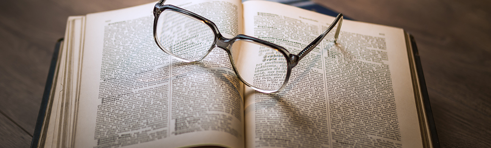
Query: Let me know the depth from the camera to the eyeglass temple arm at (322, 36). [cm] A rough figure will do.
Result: The distance from the camera to the eyeglass temple arm at (322, 36) is 31 cm.
